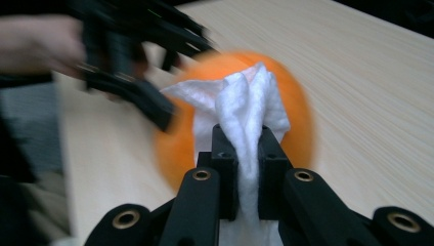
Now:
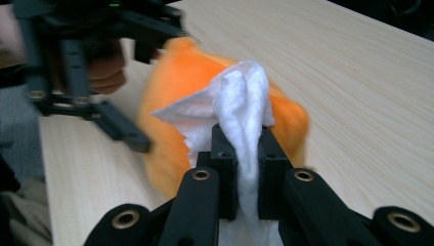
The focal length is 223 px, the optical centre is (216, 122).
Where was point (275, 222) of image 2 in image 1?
on the gripper
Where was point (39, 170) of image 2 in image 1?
[55, 165]
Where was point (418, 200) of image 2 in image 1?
out of view
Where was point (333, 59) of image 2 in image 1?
[350, 63]
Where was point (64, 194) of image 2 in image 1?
[85, 185]
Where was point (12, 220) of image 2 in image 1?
[32, 211]
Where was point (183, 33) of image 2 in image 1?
moved
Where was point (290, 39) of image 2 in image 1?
[306, 42]
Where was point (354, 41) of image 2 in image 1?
[372, 45]
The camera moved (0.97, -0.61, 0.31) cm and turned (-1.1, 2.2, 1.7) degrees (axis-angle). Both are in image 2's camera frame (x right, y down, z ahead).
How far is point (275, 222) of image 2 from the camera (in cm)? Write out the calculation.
Match in image 1: it moves with the camera, so can't triangulate
Estimated depth ≈ 8.1 cm
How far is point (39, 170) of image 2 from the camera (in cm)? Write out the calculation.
Match in image 1: (55, 165)
Lens distortion: small
Corrected for the turn = (55, 165) rotated by (1.1, -2.2, -1.7) degrees = (44, 167)
Parallax in x = 44 - 39 = 5 px, too small to triangulate
Estimated depth ≈ 100.9 cm
